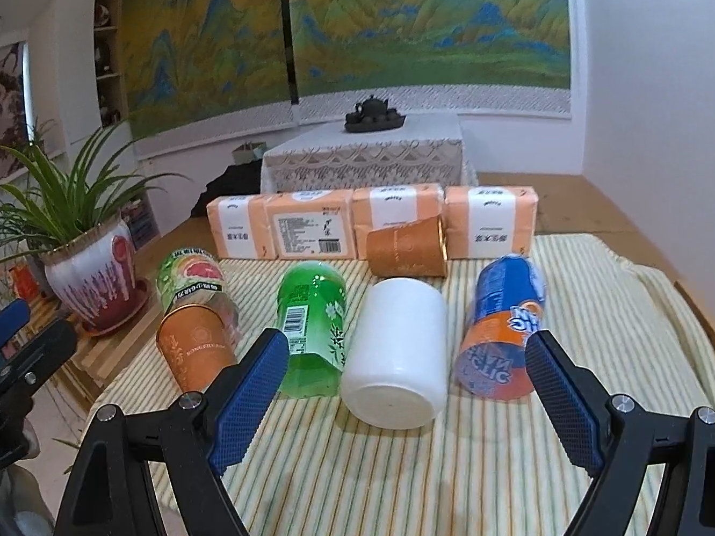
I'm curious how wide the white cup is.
2.6 inches
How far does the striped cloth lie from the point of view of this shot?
6.6 inches
